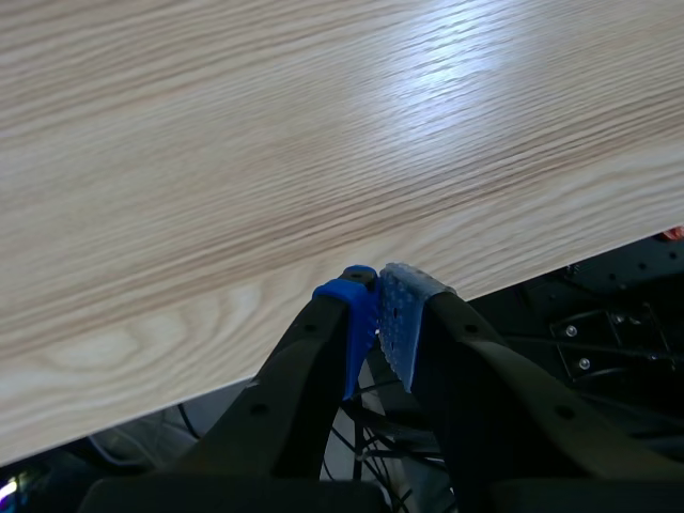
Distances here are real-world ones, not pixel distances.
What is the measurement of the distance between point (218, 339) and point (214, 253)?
0.111 ft

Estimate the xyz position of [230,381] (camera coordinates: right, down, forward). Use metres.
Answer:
(-0.044, 0.045, 0.162)

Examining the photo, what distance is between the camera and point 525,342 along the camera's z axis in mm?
381

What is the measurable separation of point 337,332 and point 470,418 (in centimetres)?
3.3

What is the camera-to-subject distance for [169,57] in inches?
6.96

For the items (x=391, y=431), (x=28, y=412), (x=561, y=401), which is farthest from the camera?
(x=391, y=431)

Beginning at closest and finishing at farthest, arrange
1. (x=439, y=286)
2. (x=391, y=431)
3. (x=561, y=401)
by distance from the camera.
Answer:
1. (x=561, y=401)
2. (x=439, y=286)
3. (x=391, y=431)

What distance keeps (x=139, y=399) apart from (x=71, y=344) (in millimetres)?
35

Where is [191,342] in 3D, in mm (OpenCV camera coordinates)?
(-60, 30, 163)

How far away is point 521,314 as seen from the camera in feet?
1.260

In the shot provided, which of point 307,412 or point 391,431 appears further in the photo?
point 391,431

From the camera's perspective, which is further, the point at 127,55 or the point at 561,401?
the point at 127,55

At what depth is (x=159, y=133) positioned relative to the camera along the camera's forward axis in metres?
0.173

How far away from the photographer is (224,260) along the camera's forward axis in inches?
6.57

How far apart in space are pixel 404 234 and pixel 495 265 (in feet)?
0.124

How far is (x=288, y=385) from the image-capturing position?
0.239 ft

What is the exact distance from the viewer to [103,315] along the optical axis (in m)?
0.165

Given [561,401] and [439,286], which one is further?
[439,286]

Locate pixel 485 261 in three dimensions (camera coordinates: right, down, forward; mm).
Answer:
(56, -1, 166)

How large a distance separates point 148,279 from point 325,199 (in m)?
0.077

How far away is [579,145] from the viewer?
0.562ft

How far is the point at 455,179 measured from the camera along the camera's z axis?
6.70 inches

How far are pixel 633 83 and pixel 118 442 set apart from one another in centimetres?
98.8
